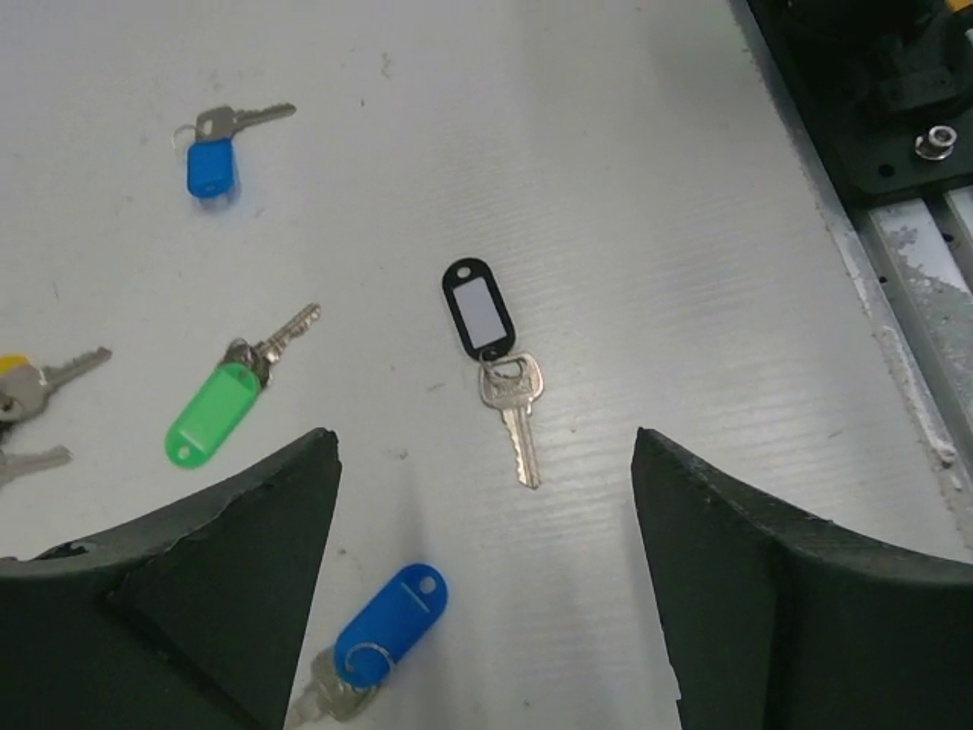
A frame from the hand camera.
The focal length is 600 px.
**To bring the blue-capped key at (210, 166) toward the blue plastic tag at (406, 607), should the gripper drag it rightward in the image? Format: JSON**
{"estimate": "yes"}

**To move the view from the blue plastic tag at (406, 607) over to the blue-capped key at (210, 166), should the camera pan right or left? Format: JSON**
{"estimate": "left"}

**If the image were flipped so that up becomes down, which side of the green plastic tag at (228, 394) would the black plastic tag at (472, 289) be on, right or left? Format: JSON**
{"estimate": "right"}

**To grab the green plastic tag at (228, 394) from the side while staying clear of the black plastic tag at (472, 289), approach from its left or right side, camera's view? Format: JSON**
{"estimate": "left"}

